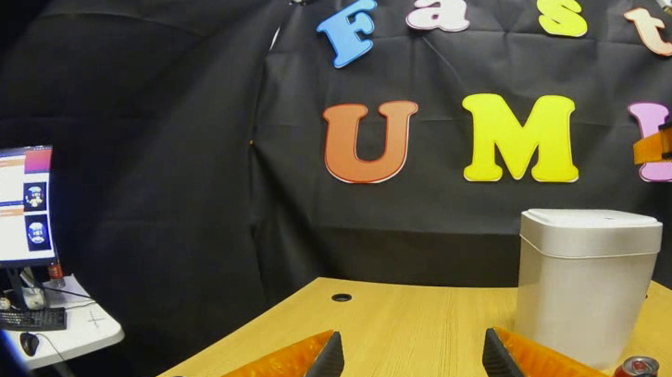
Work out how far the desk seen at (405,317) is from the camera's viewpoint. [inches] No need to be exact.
22 inches

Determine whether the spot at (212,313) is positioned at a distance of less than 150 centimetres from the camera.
Yes

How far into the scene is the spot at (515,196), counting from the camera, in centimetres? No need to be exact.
68 centimetres

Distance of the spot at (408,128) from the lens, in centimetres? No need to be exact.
82 centimetres

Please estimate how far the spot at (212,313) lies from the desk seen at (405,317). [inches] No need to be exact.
25 inches

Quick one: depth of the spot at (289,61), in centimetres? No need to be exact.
100 centimetres

